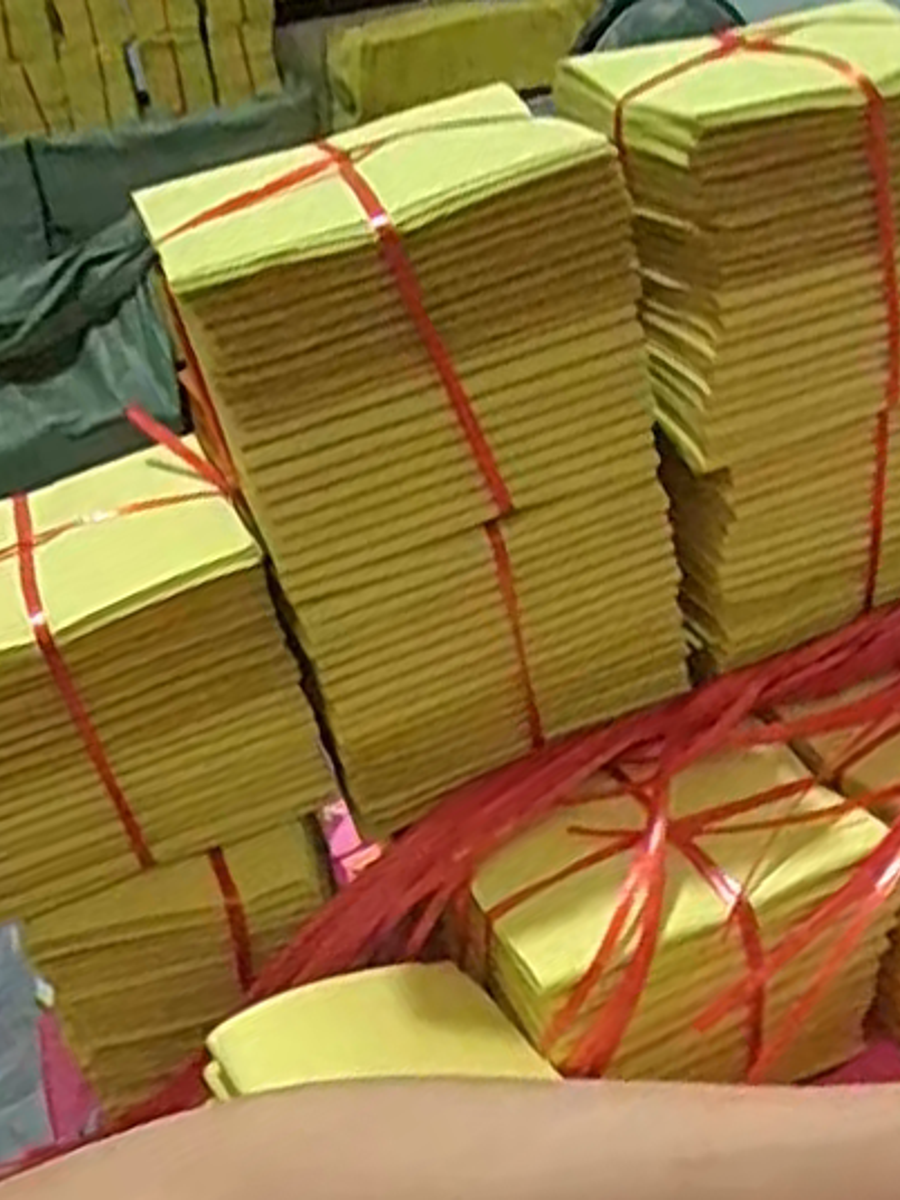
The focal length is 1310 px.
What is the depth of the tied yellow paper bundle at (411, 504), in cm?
54.6
